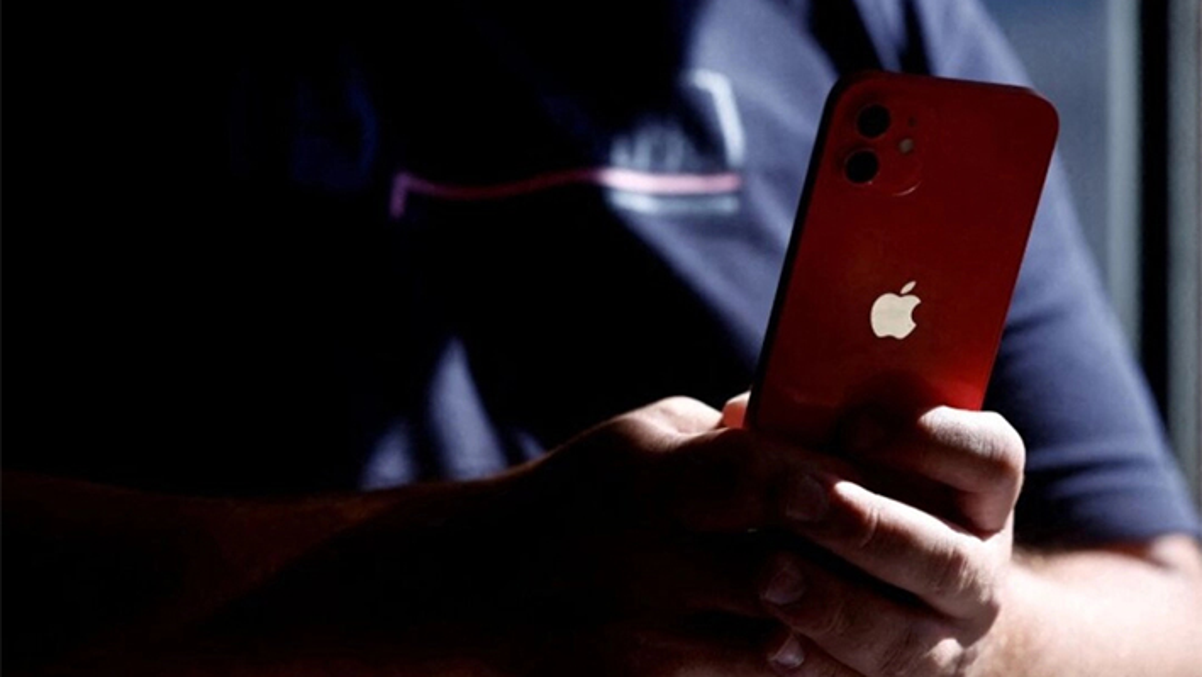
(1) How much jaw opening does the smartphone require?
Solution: 72 mm
